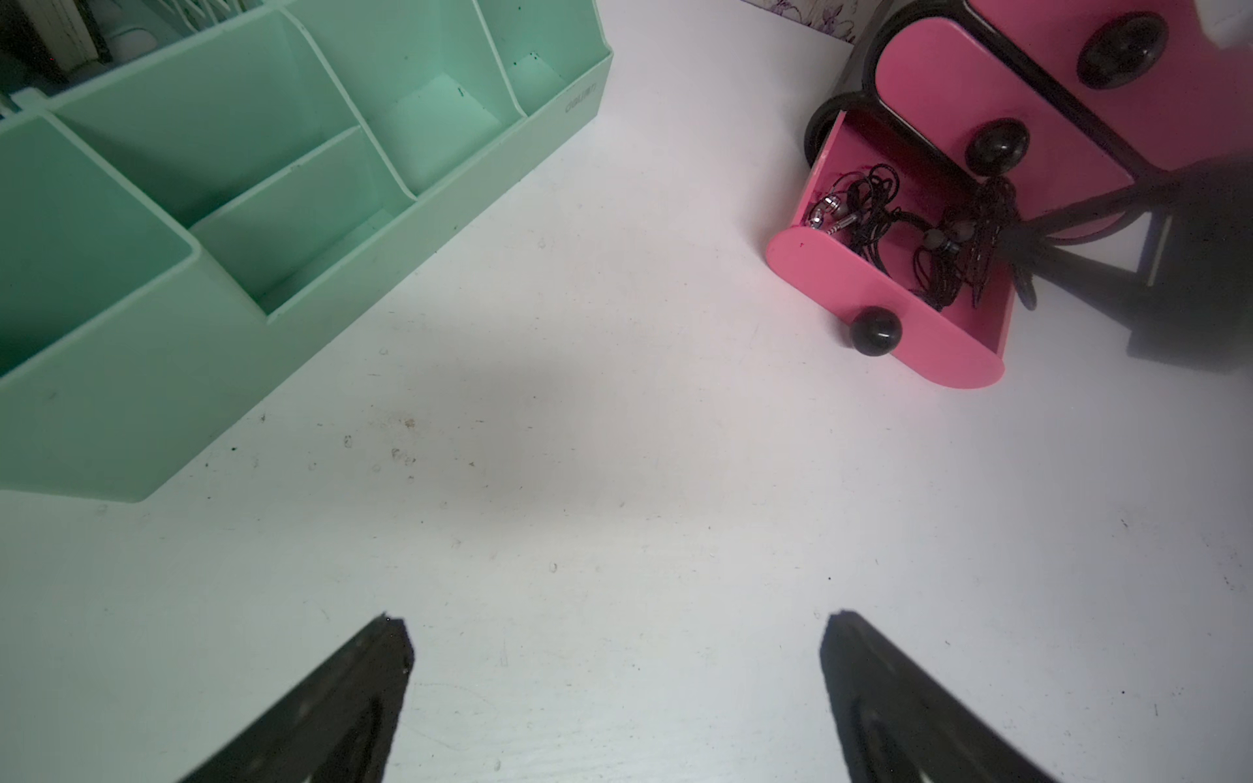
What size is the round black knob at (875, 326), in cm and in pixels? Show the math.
Actual span ≈ 3.0 cm
Endpoints: (875, 307), (875, 355)
Span in pixels = 355 - 307 = 48 px
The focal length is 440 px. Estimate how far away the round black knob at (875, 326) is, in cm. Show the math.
Distance = focal length * actual span / span in pixels = 440 * 3.0 / 48 = 27.5 cm
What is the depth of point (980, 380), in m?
0.304
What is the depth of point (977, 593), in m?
0.286
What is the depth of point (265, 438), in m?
0.197
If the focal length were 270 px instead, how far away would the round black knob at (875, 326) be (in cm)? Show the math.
Distance = focal length * actual span / span in pixels = 270 * 3.0 / 48 = 16.9 cm
